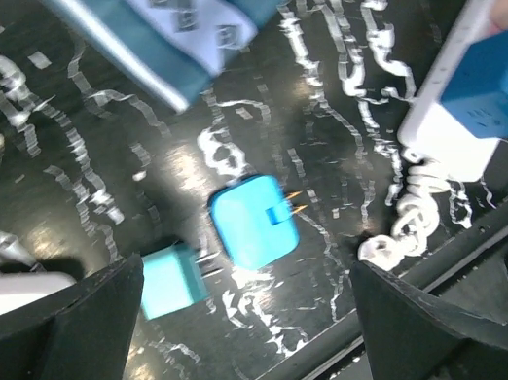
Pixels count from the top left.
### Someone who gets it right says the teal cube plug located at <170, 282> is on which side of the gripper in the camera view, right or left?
left

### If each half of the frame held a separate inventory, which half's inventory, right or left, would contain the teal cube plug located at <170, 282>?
left

